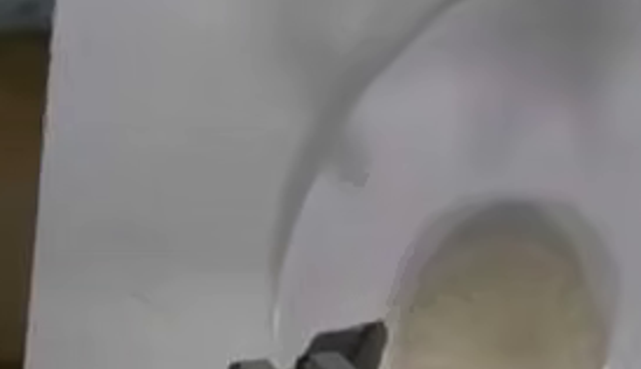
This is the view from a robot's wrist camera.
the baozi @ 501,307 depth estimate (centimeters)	28.3
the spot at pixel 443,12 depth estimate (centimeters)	27.9
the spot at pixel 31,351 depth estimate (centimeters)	31.3
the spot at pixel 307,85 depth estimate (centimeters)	29.1
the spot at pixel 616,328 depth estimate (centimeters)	27.6
